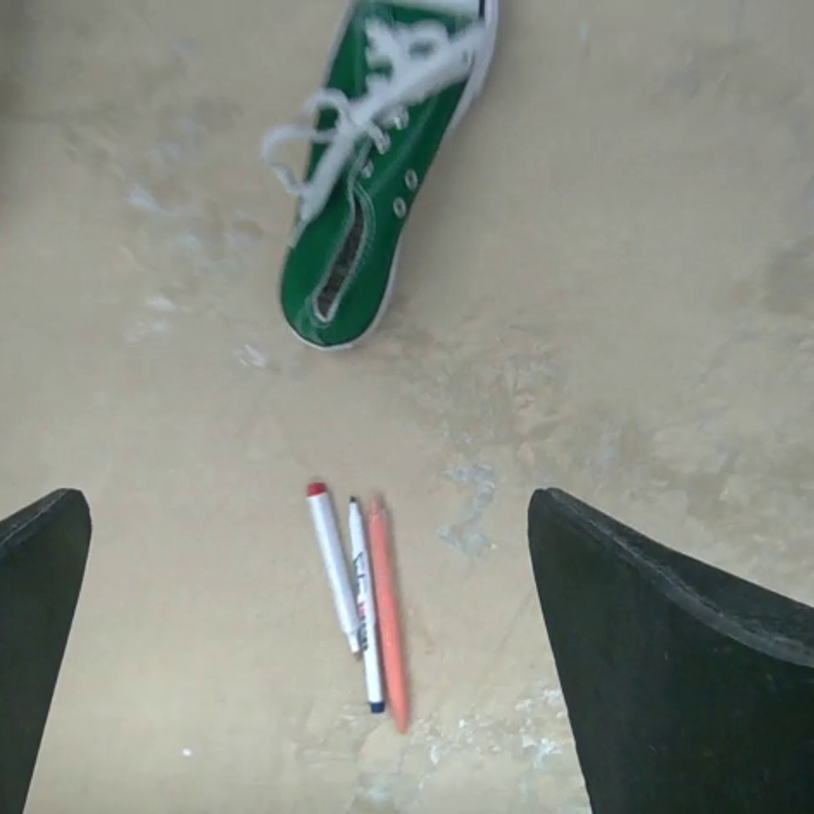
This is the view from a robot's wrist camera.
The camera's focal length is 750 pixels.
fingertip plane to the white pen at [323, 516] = 163 millimetres
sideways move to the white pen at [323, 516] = right 7 millimetres
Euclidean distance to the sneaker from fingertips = 357 millimetres
